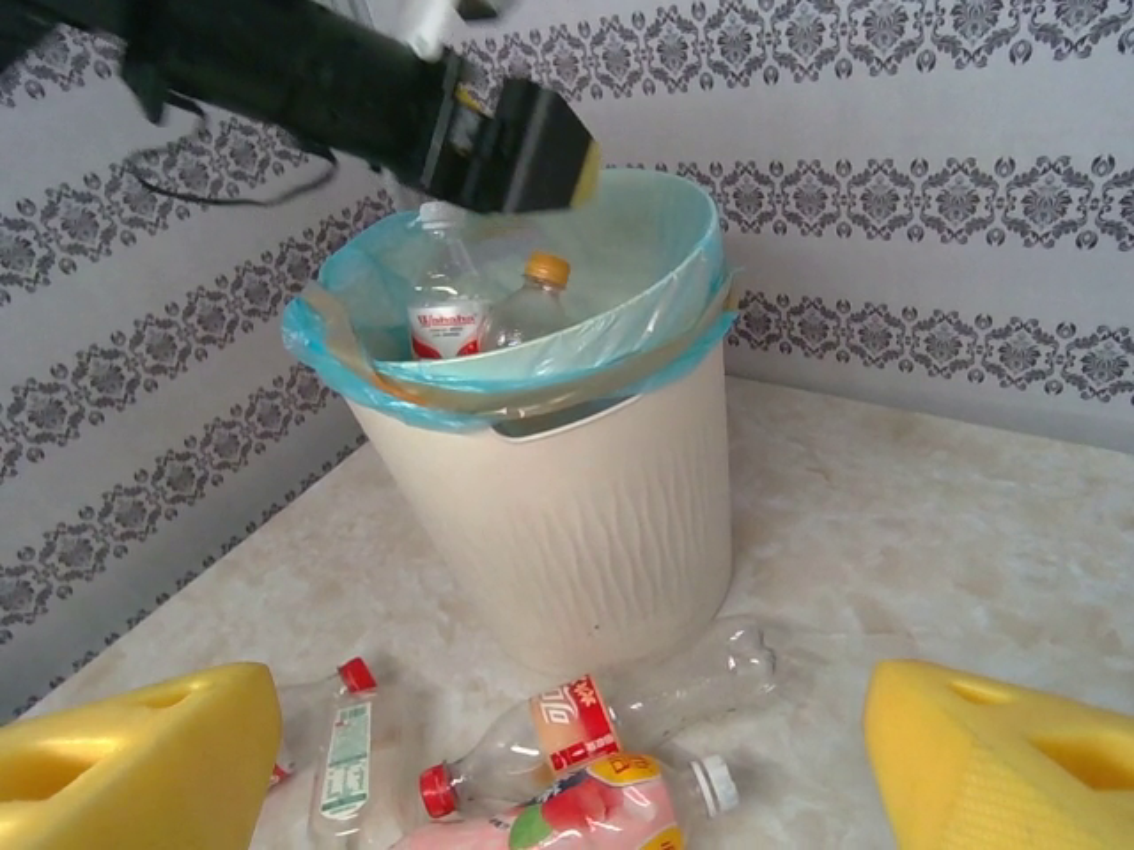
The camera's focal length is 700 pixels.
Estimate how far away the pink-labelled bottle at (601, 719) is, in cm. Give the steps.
Physical size ≈ 24.8 cm
Edges: (421, 794), (769, 650)
Apparent size = √((769 − 421)² + (794 − 650)²) = 377 px
Distance from the camera = focal length × physical size ÷ apparent size = 700 × 24.8 ÷ 377 = 46.0 cm
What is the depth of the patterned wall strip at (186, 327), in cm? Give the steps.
Physical size ≈ 6.5 cm
Edges: (172, 303), (205, 358)
Apparent size = √((205 − 172)² + (358 − 303)²) = 64 px
Distance from the camera = focal length × physical size ÷ apparent size = 700 × 6.5 ÷ 64 = 71.1 cm
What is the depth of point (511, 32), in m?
0.696
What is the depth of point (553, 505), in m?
0.396
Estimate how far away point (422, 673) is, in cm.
56.0
